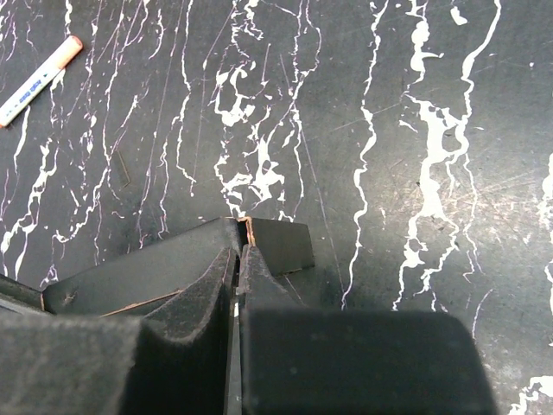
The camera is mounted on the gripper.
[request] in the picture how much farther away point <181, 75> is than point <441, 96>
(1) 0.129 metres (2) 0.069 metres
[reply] 2
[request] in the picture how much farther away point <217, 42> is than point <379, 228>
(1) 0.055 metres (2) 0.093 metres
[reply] 1
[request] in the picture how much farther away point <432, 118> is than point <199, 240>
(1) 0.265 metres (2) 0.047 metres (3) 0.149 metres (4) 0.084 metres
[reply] 2
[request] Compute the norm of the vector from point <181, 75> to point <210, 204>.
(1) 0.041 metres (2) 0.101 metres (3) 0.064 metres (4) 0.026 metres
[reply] 2
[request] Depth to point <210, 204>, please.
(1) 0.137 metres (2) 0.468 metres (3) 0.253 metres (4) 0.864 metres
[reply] 3
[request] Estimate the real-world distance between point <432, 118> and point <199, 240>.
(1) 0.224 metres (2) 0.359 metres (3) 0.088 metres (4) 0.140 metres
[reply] 4
